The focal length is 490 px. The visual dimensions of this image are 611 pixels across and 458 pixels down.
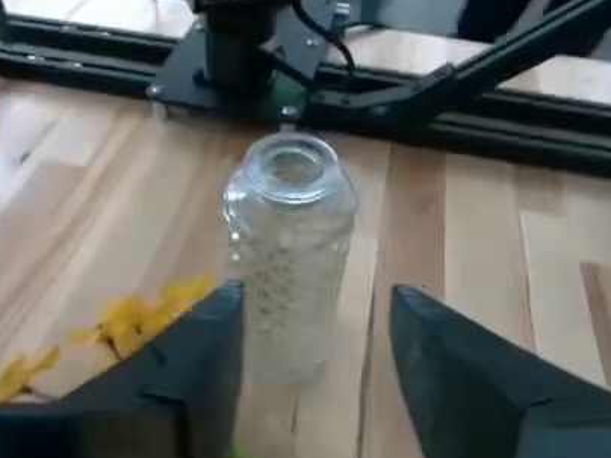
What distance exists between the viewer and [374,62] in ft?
1.564

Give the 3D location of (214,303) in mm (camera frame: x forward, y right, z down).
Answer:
(93, -18, 14)

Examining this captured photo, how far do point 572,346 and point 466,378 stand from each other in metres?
0.256

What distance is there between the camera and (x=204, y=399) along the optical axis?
7.0 cm

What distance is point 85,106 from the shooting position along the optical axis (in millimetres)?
411

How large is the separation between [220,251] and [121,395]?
0.853 ft

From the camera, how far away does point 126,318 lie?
275mm

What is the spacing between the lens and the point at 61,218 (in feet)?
1.072

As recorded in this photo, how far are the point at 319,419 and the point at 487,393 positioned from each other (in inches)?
7.78

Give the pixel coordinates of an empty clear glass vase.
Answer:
(289, 251)

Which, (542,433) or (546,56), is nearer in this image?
(542,433)

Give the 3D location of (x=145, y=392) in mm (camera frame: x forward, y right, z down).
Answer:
(60, -20, 20)

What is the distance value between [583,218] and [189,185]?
286mm

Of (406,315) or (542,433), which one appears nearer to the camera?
(542,433)

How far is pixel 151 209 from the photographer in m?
0.338

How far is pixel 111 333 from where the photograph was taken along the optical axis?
0.887 feet

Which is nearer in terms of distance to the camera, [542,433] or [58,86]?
[542,433]

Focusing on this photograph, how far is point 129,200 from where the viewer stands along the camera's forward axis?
342mm
